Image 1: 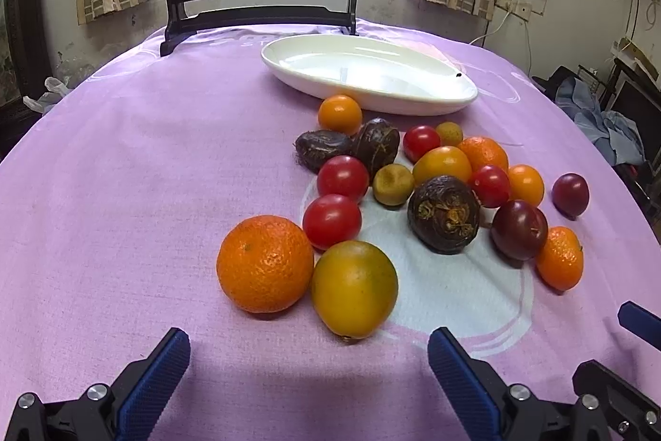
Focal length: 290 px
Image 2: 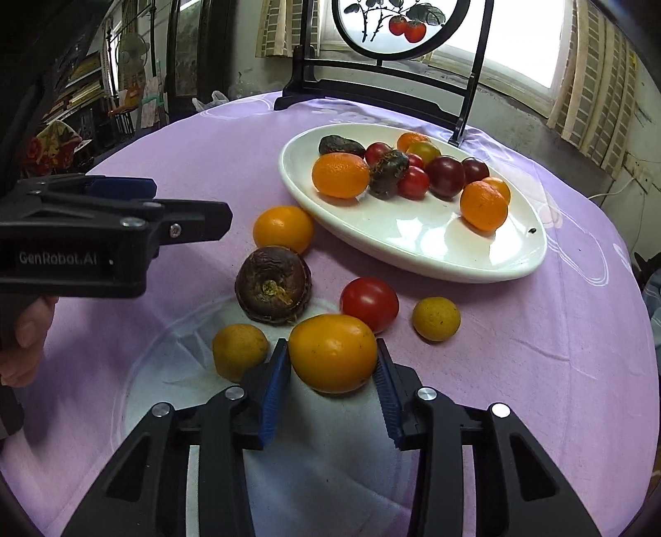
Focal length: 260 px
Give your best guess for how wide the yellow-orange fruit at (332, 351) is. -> Probably around 38 mm.
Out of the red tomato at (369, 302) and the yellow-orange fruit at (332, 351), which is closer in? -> The yellow-orange fruit is closer to the camera.
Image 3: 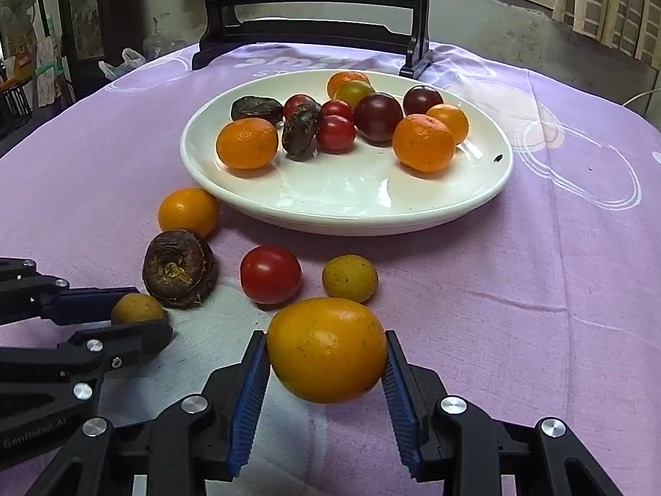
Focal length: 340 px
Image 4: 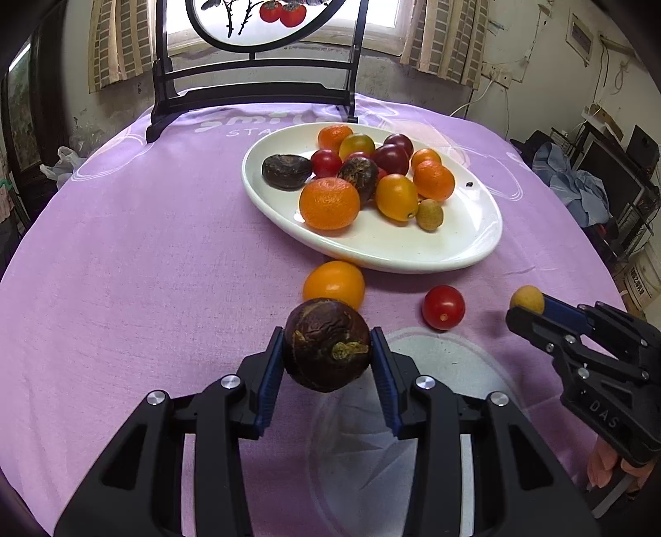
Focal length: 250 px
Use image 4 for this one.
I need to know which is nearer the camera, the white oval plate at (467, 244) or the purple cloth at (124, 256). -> The purple cloth is closest.
